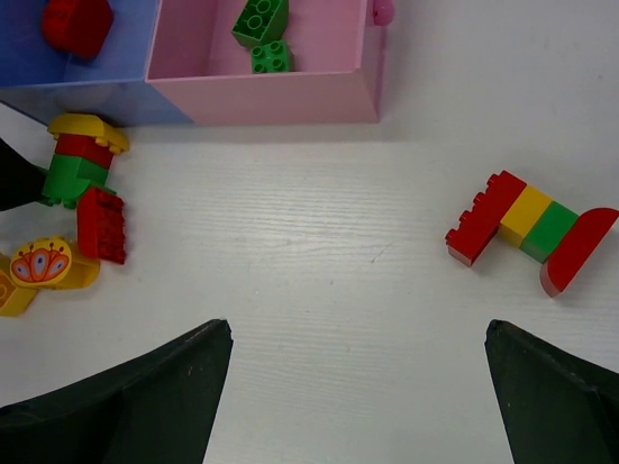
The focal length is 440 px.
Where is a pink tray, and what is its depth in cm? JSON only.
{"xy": [282, 94], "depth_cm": 32.8}
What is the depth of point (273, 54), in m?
0.361
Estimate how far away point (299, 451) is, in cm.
32.1
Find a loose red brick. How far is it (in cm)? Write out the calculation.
Pixel: (102, 225)
Opposite edges: (101, 189), (101, 260)
Span in pixels = 260 − 189 = 71 px
True span ≈ 6.1 cm
Depth = focal length × true span ÷ span in pixels = 440 × 6.1 ÷ 71 = 37.8 cm
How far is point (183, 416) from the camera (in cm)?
11.2
